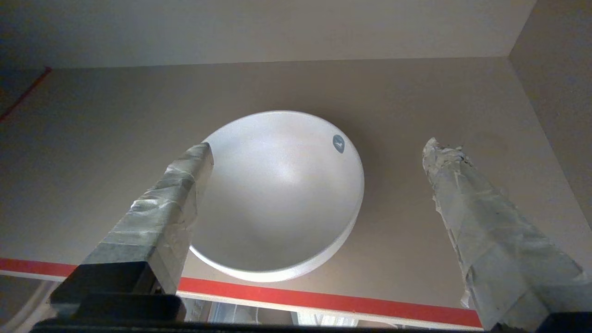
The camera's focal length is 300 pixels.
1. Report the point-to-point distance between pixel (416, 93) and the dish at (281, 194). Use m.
0.173
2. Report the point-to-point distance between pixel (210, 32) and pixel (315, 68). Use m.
0.126
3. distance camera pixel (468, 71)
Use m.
0.303
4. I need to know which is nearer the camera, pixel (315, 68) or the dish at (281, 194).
dish at (281, 194)
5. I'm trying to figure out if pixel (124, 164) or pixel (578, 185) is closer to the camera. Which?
pixel (578, 185)
